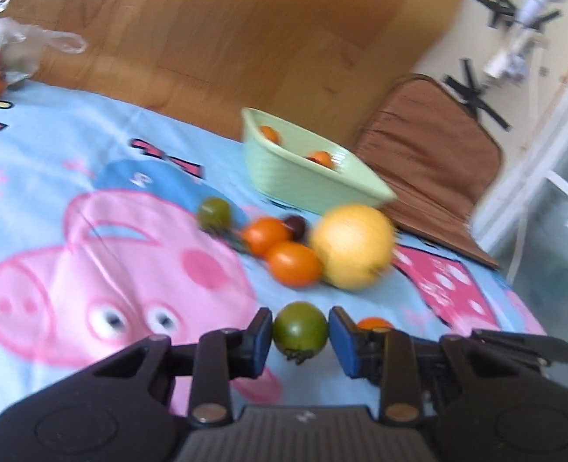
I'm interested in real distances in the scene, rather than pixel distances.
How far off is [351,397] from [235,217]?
16.6 centimetres

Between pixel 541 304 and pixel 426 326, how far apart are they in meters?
0.518

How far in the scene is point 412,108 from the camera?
0.493m

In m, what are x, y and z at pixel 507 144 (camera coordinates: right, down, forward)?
(0.504, -0.204, 0.598)

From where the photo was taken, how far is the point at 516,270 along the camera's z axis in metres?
0.620

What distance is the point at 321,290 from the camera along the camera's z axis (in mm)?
240

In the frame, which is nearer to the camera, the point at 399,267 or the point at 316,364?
the point at 316,364

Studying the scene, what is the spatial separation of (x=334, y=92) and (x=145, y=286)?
1.382 feet

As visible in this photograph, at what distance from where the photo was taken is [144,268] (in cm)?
17.7

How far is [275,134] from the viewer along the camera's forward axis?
0.408 m

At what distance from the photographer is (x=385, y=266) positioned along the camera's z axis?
0.225m

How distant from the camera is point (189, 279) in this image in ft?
0.617

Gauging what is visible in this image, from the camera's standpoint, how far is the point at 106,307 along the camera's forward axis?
13.9cm

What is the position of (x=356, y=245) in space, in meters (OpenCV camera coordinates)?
(0.049, 0.010, 0.219)

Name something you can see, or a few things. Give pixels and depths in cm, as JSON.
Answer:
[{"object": "green tomato", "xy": [299, 326], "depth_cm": 14.1}, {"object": "cartoon-print blue cloth", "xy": [78, 183], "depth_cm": 20.1}, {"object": "dark cherry", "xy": [296, 225], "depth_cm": 25.4}, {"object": "pale green bin", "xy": [310, 183], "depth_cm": 31.7}, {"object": "big yellow citrus", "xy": [351, 246], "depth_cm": 21.9}, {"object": "brown cushion", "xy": [433, 166], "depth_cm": 57.0}]

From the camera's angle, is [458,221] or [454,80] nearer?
[454,80]

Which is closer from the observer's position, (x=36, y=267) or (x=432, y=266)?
(x=36, y=267)

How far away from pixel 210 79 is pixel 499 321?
0.524 meters
